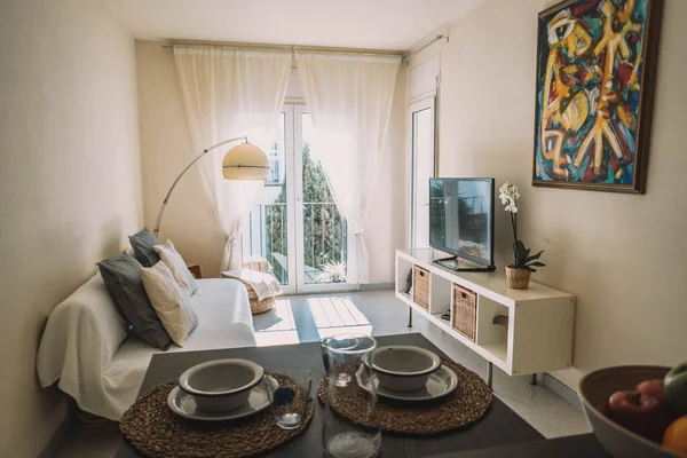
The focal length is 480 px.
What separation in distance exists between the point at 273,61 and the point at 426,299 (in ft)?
9.34

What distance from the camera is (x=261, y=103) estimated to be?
4.89m

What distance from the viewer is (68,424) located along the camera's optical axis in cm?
247

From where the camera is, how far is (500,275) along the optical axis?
10.6 ft

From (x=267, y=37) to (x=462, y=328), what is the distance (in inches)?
128

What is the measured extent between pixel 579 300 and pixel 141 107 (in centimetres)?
421

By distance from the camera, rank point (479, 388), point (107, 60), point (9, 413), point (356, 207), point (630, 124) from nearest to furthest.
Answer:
point (479, 388) < point (9, 413) < point (630, 124) < point (107, 60) < point (356, 207)

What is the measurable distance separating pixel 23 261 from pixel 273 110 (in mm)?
3224

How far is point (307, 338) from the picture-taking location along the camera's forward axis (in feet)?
12.9

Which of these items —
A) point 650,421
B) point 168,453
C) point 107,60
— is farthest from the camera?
point 107,60

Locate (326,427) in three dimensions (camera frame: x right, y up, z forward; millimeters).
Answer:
(-32, -377, 914)

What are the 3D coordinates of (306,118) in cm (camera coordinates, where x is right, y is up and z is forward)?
(-40, 118, 514)

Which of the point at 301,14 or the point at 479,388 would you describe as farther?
the point at 301,14

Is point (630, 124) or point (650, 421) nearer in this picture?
point (650, 421)

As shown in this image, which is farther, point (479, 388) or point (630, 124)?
point (630, 124)

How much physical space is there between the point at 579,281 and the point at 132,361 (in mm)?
2428

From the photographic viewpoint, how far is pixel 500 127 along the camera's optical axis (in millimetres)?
3459

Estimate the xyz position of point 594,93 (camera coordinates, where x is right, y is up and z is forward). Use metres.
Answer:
(1.34, 0.72, 2.56)

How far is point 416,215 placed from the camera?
522cm

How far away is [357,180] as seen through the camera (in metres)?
5.21

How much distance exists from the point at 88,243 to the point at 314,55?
3.02m

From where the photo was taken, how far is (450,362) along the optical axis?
4.28 feet

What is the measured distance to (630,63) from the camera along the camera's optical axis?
2.32 metres
